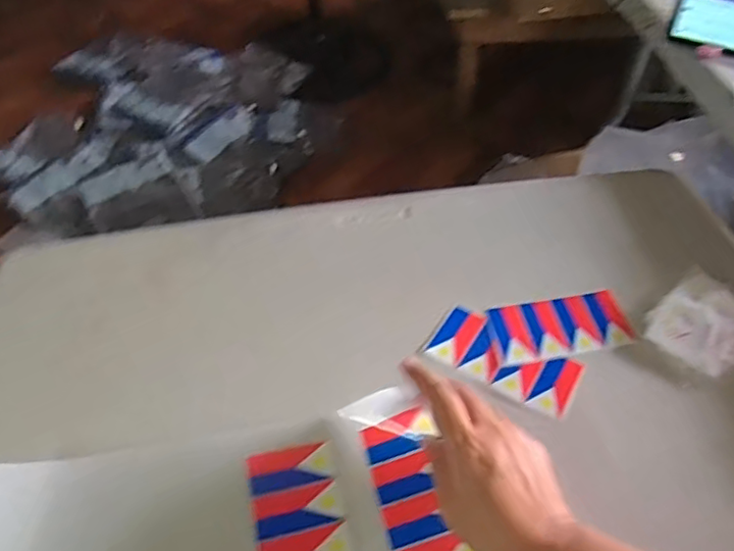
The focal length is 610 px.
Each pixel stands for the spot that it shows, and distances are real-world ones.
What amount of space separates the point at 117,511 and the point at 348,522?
0.521ft

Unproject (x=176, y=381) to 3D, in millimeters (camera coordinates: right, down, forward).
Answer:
(-152, 85, 503)

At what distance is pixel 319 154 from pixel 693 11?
106.4 centimetres

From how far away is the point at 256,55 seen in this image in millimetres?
1757

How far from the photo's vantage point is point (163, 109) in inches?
64.27

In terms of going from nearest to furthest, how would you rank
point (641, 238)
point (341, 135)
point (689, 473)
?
point (689, 473)
point (641, 238)
point (341, 135)

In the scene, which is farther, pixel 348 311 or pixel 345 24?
pixel 345 24

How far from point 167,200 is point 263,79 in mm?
475

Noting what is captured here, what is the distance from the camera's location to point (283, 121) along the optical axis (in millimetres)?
1704

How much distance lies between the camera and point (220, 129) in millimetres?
1627

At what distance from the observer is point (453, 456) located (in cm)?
38.4

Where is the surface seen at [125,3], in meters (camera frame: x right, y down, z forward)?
(-0.871, -0.987, 2.289)

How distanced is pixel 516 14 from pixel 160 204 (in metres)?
0.980

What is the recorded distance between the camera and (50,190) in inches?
60.31

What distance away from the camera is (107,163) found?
1575mm

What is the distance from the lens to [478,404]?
40.6cm

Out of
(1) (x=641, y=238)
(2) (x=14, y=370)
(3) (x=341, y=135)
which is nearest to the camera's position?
(2) (x=14, y=370)

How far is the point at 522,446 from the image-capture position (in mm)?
389

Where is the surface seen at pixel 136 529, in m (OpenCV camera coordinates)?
(-0.159, 0.175, 0.434)

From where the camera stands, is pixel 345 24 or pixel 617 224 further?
pixel 345 24

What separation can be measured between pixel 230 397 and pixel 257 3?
2.248 metres

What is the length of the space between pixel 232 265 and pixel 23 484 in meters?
0.238

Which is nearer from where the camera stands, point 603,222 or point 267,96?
point 603,222
